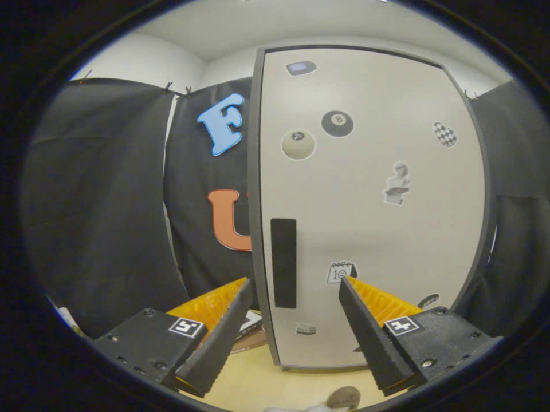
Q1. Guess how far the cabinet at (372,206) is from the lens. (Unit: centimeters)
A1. 21.5

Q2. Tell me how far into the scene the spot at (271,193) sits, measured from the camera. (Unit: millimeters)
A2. 249

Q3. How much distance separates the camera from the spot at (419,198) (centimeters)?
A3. 19.6

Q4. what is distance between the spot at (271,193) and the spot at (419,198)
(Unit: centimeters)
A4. 20.2

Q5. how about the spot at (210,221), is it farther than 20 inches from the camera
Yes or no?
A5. Yes.

